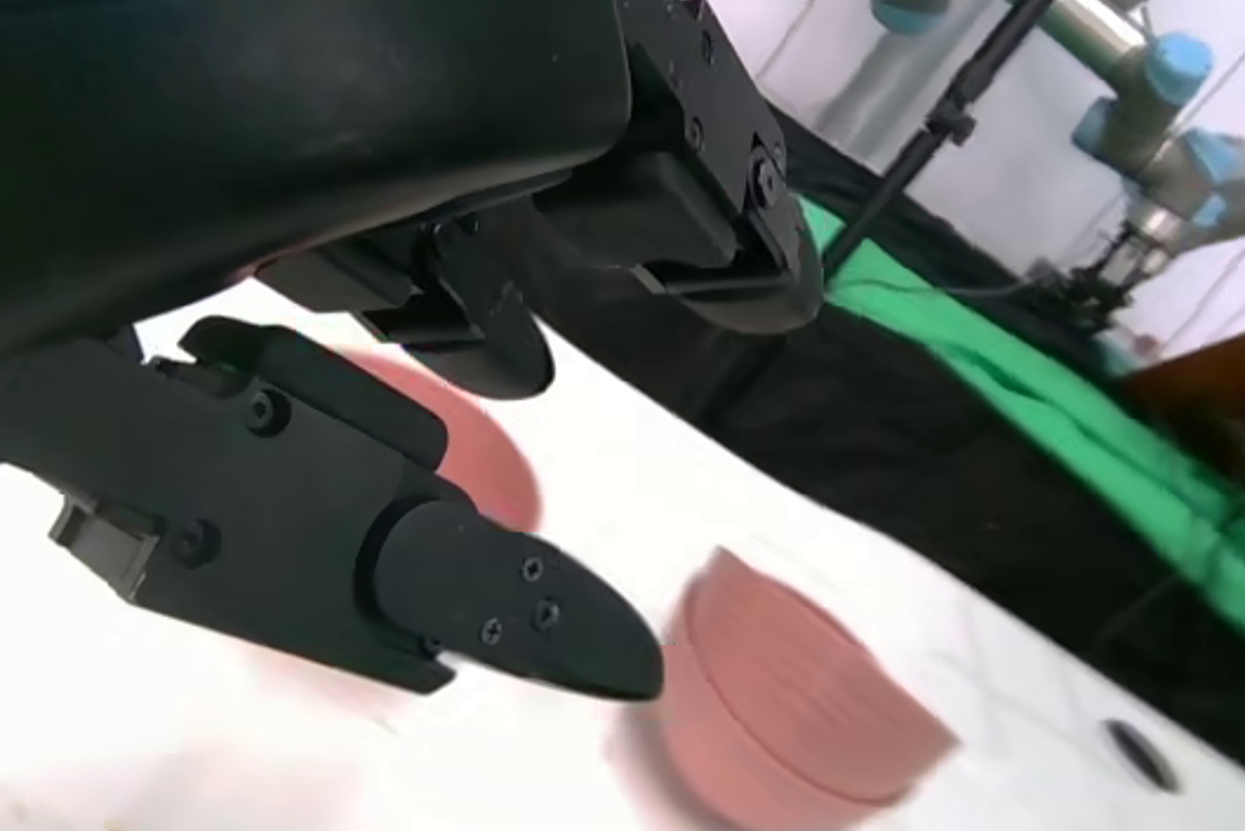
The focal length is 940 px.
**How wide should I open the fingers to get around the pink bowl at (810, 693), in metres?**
roughly 0.049 m

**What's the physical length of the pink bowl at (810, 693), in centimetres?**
roughly 10.7 cm

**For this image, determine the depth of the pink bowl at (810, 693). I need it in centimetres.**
roughly 32.6 cm

